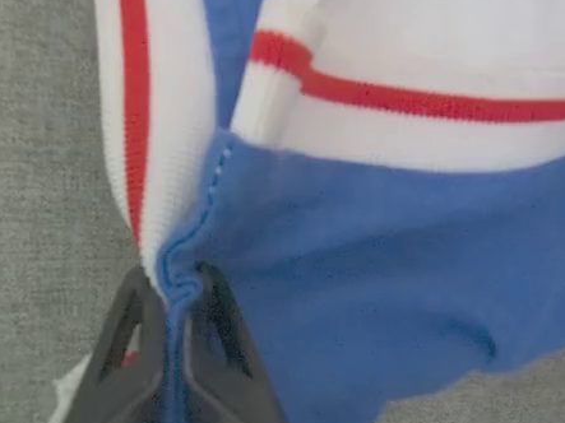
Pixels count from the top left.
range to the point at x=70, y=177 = 12.3 centimetres
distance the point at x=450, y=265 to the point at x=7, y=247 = 9.7 centimetres
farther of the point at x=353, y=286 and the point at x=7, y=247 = the point at x=353, y=286
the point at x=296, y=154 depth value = 11.2 centimetres
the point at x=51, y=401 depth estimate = 12.6 centimetres
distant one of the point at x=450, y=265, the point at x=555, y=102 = the point at x=450, y=265
